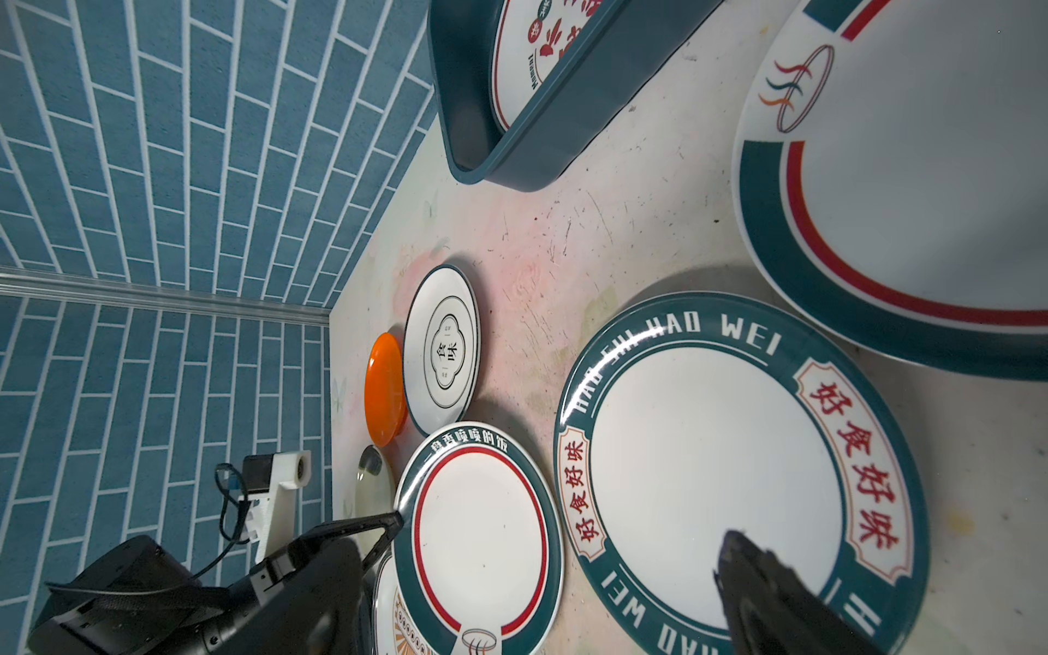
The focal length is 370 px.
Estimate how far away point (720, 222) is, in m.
0.205
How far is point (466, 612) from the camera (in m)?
0.338
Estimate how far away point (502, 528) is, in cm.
32.0
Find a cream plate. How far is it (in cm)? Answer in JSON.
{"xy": [889, 171], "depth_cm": 15.4}
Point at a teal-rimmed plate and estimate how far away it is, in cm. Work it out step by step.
Pixel: (726, 426)
Endpoints: (557, 475), (916, 470)
Span in pixels = √((916 − 557)² + (475 − 470)²) = 359 px
True span ≈ 18.0 cm
Distance = focal length × true span / span in pixels = 370 × 18.0 / 359 = 18.6 cm
